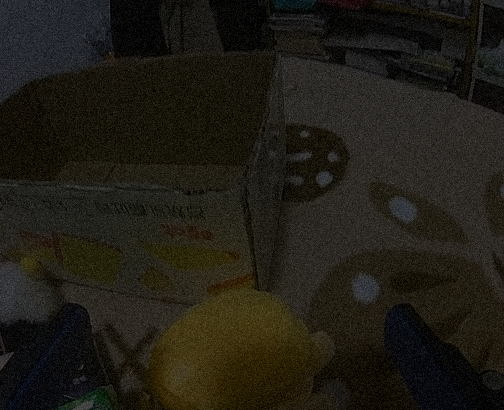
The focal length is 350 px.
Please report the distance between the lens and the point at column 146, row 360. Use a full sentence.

The point at column 146, row 360 appears at a camera distance of 196 millimetres.

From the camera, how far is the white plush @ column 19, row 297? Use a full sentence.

From the lens, the white plush @ column 19, row 297 is about 188 millimetres away.

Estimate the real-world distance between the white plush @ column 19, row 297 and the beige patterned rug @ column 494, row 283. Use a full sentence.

distance from the white plush @ column 19, row 297 to the beige patterned rug @ column 494, row 283 is roughly 327 millimetres

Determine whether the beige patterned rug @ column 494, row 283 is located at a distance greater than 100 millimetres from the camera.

yes

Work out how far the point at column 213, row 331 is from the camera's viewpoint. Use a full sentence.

The z-distance from the camera to the point at column 213, row 331 is 154 millimetres.

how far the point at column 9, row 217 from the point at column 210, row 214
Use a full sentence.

A straight line from the point at column 9, row 217 to the point at column 210, row 214 would be 142 millimetres long.

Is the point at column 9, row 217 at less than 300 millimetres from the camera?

yes

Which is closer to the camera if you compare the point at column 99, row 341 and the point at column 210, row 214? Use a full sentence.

Of the point at column 210, row 214 and the point at column 99, row 341, the one nearer the lens is the point at column 210, row 214.

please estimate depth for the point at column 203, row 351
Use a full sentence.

Measured from the camera, the point at column 203, row 351 is 145 millimetres away.

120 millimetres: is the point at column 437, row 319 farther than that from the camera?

yes

